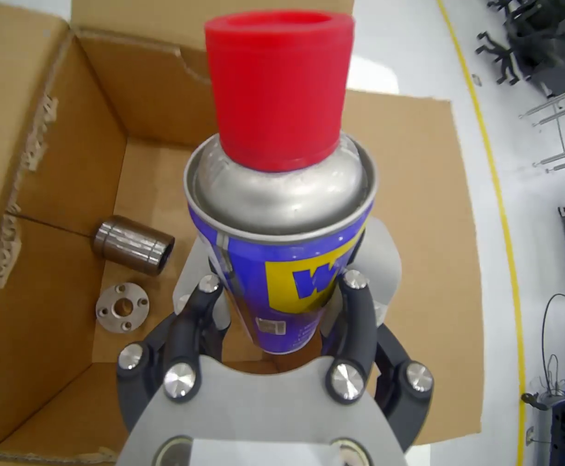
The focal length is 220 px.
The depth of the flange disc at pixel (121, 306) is 24.5 cm.
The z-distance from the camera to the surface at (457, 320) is 18.4 cm.
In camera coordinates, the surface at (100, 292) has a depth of 24.0 cm.
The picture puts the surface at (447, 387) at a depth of 17.4 cm.
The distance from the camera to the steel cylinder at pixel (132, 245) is 22.1 cm.
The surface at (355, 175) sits 7.1 cm from the camera.
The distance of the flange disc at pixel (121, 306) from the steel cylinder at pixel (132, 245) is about 8.3 cm.
